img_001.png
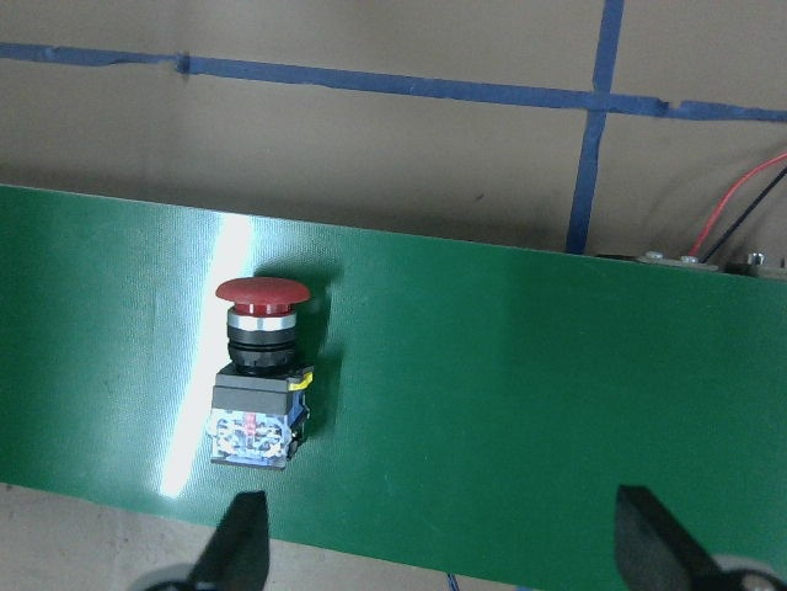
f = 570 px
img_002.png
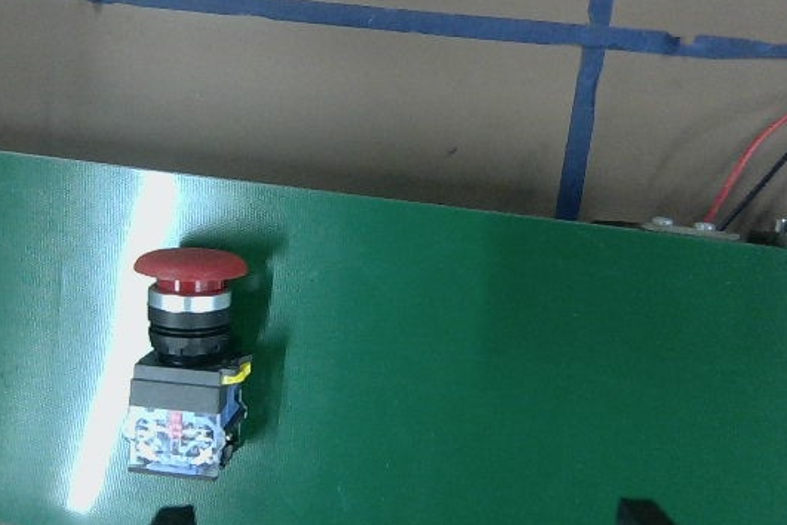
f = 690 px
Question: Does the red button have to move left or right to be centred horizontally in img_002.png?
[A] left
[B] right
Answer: B

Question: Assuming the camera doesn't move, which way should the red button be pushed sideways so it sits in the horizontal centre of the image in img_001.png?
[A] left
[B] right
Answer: B

